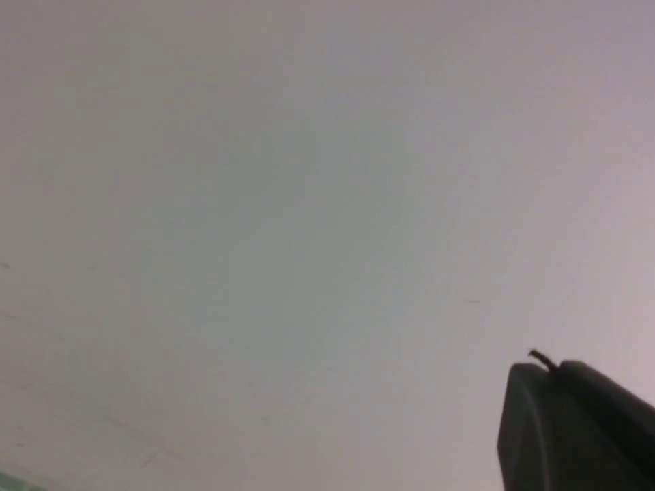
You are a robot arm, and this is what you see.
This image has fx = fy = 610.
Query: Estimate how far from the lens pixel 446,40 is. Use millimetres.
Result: 489
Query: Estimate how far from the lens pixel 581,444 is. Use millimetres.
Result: 85
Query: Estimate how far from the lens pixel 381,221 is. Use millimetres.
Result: 545
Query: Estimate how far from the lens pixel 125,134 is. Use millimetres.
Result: 509
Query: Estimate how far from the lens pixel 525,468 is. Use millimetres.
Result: 103
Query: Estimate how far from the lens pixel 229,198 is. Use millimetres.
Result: 534
